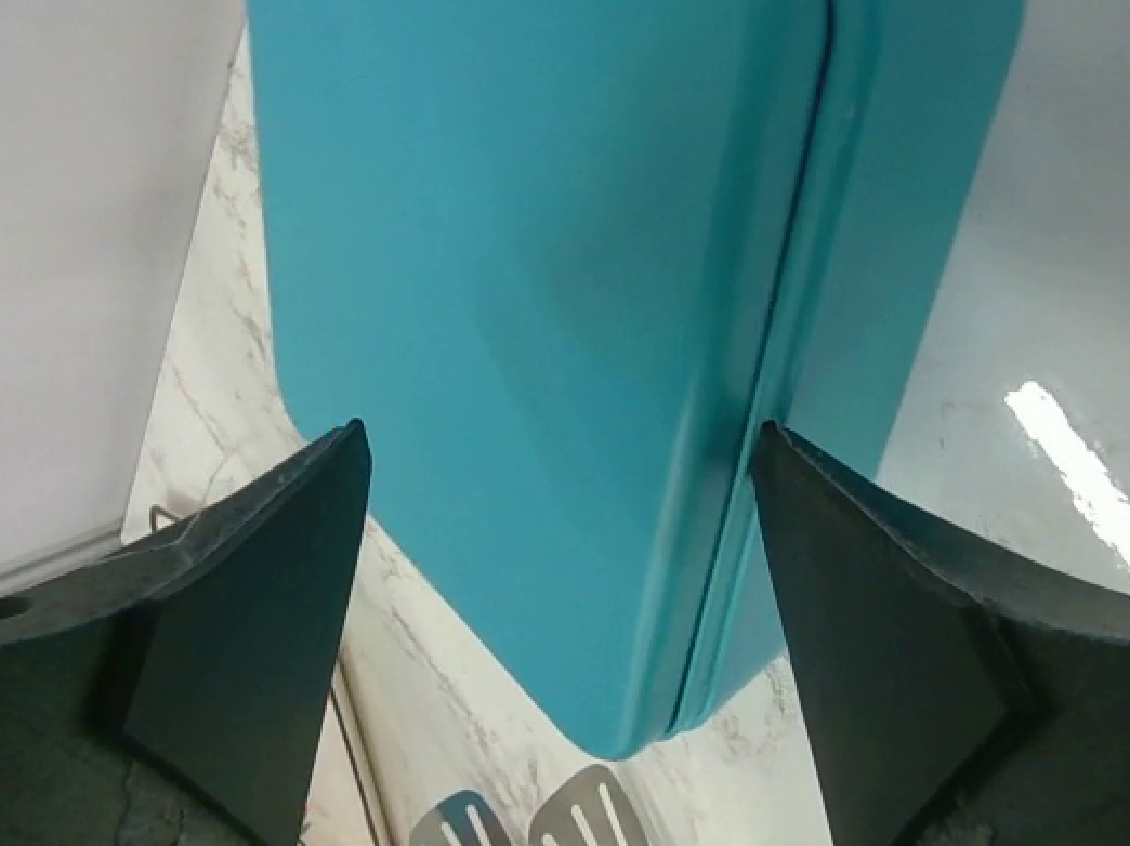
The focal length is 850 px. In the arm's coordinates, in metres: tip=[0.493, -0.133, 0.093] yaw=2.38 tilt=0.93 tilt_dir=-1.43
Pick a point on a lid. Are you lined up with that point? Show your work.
Lid: pixel (527, 57)
Spot straight below the gripper: (608, 424)
Offset right in the image ≈ -0.020 m
Offset up in the image ≈ 0.064 m
Image right, in the arm's axes = (cos(yaw), sin(yaw)) = (cos(2.38), sin(2.38)) = (-0.724, 0.690)
Image up, in the arm's axes = (-sin(yaw), cos(yaw)) = (-0.690, -0.724)
Move = offset right * image right + offset up * image up = -0.020 * (-0.724, 0.690) + 0.064 * (-0.690, -0.724) = (-0.030, -0.060) m
New position = tip + move = (0.493, -0.133) + (-0.030, -0.060) = (0.463, -0.193) m
Distance to move = sqrt((-0.030)^2 + (-0.060)^2) = 0.067 m
Lined up (within 0.02 m)? 0.067 >= 0.02, so no
